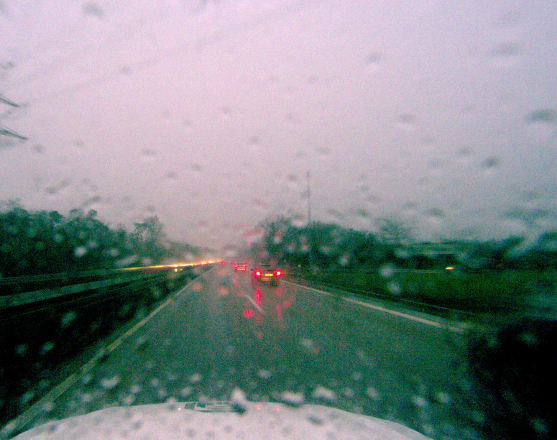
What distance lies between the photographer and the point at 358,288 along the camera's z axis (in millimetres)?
18883

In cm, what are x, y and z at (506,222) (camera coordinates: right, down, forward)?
(756, 18, 1442)

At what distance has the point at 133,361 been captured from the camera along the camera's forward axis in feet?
17.3

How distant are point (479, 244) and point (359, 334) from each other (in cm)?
874

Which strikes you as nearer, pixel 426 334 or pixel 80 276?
pixel 426 334

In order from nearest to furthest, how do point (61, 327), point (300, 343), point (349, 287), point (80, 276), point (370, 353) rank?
point (370, 353), point (300, 343), point (61, 327), point (80, 276), point (349, 287)

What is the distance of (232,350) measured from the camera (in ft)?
20.5

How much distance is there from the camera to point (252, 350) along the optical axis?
20.1 feet

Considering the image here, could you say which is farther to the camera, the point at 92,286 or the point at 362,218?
the point at 362,218

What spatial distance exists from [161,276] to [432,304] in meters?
16.4

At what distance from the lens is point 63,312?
7075 mm

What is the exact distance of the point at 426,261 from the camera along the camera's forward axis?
48.6ft

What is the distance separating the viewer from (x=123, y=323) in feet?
29.1

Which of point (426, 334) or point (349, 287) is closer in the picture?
point (426, 334)

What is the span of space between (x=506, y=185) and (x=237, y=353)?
39.9 ft

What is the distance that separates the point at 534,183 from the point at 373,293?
240 inches

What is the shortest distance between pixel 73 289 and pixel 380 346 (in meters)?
7.41

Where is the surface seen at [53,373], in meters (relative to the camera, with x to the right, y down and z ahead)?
(-3.16, 2.11, 4.57)

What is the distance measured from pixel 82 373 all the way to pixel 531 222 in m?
14.7

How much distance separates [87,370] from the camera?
4.74 metres

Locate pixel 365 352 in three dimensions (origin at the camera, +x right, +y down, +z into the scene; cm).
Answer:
(141, 219, 640)

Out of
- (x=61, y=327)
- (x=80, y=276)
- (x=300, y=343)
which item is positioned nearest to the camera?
(x=300, y=343)

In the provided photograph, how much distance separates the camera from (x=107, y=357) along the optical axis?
5543 mm
